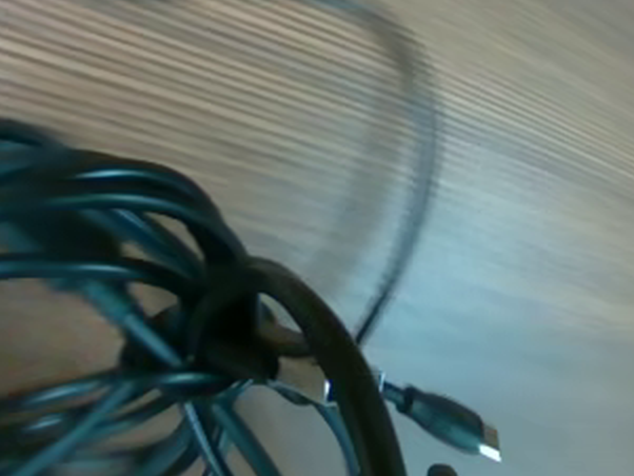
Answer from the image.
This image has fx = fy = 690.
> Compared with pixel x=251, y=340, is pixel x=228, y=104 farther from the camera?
yes
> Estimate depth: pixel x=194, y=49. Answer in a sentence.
Pixel x=194, y=49 sits 17.2 centimetres from the camera.
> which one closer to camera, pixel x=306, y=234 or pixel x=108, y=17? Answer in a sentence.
Between pixel x=108, y=17 and pixel x=306, y=234, the nearer to the camera turns out to be pixel x=108, y=17.
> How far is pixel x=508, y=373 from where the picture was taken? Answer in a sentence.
From the viewpoint of this photo, pixel x=508, y=373 is 24.7 centimetres away.
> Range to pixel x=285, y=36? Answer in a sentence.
The camera sees pixel x=285, y=36 at a depth of 18.2 centimetres.
